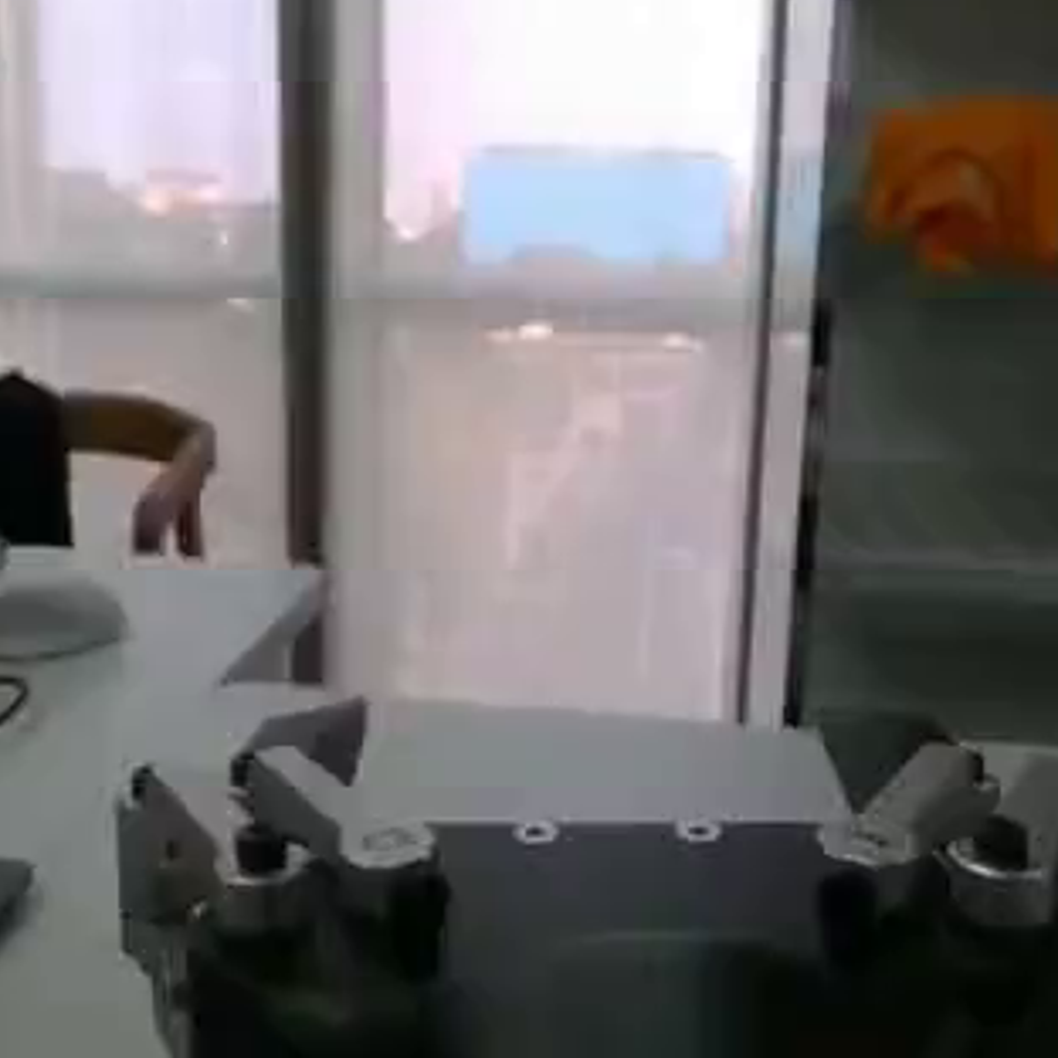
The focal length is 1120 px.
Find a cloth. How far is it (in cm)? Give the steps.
Position in the image: (974, 157)
Edge pixels: (973, 100), (973, 269)
Size in the image = 269 − 100 = 169 px
Actual size ≈ 15.2 cm
Depth = focal length × actual size ÷ size in the image = 1120 × 15.2 ÷ 169 = 100.7 cm
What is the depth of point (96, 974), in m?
0.368
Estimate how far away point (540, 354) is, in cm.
169.2
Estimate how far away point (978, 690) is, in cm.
144.0
